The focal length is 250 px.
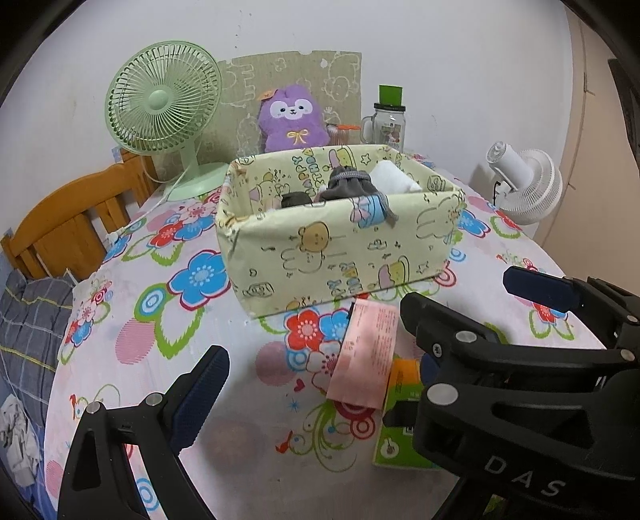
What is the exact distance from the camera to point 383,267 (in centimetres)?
19.9

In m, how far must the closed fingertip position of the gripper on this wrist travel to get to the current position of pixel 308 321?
0.076

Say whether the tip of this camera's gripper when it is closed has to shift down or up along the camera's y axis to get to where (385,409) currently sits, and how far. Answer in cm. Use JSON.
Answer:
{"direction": "down", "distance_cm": 4.4}

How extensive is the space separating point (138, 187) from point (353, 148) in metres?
0.566

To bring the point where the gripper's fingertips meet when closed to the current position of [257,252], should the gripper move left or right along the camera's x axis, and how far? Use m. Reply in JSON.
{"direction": "left", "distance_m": 0.042}

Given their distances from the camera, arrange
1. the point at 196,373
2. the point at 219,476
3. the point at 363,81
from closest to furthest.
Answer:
the point at 196,373 < the point at 219,476 < the point at 363,81

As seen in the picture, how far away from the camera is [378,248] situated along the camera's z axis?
0.182m

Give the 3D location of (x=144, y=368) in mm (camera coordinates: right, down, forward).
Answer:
(-162, 80, 170)

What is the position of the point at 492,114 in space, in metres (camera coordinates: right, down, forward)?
(0.587, -0.572, 0.552)

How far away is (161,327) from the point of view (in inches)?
7.98

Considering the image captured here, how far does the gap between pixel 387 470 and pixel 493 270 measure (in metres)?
0.247

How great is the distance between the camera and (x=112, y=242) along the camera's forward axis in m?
0.318

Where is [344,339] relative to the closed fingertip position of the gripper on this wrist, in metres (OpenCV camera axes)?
(0.017, 0.011, 0.053)

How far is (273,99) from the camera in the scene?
0.427 meters

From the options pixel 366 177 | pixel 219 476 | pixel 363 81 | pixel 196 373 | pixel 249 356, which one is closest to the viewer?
pixel 196 373

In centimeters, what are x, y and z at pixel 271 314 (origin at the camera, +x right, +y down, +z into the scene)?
(-4.6, 3.1, 21.4)

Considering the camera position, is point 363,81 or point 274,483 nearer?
point 274,483

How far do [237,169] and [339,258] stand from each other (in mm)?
160

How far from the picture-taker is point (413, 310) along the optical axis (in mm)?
103

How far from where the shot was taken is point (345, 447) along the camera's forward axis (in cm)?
13.3

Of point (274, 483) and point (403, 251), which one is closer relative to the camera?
point (274, 483)

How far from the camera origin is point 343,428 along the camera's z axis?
143mm

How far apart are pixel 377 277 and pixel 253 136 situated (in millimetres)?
530

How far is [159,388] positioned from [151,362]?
0.097 ft

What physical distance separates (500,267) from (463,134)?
63.1cm

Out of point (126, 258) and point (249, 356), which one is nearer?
point (249, 356)

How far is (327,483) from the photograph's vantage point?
0.378ft
